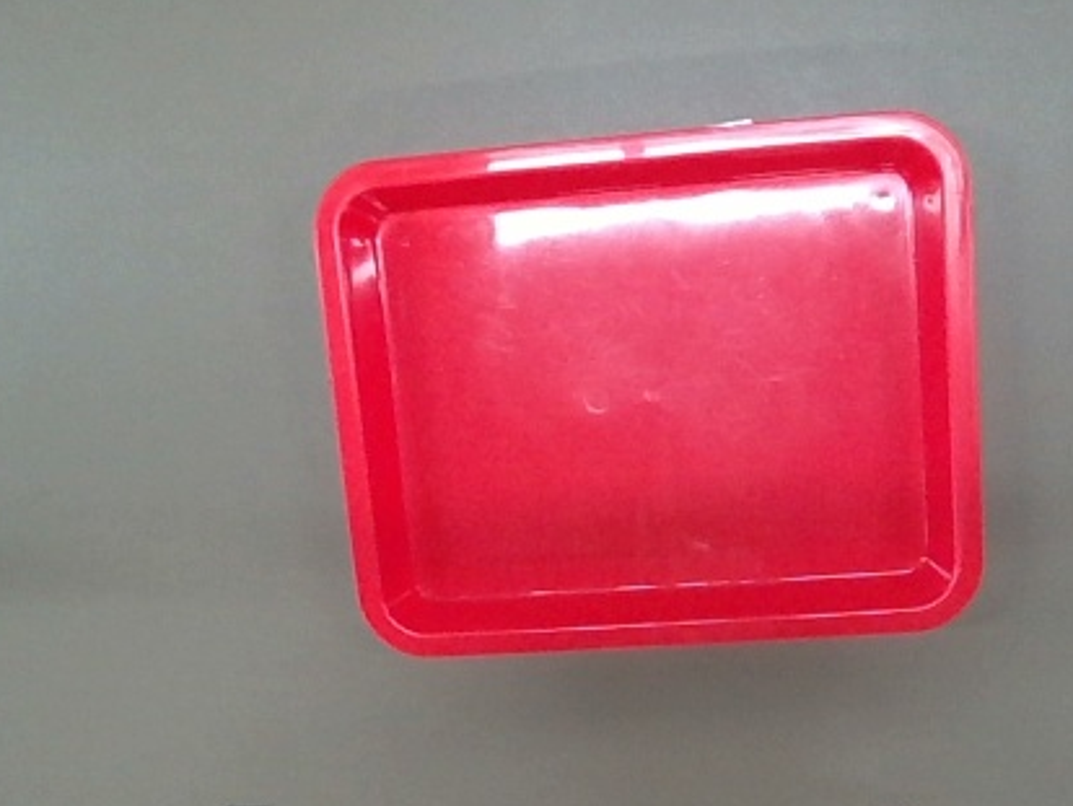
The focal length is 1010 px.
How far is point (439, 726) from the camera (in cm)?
58.5
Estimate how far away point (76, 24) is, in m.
0.535
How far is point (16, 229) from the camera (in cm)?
55.6
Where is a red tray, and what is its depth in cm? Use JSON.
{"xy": [657, 377], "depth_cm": 54.1}
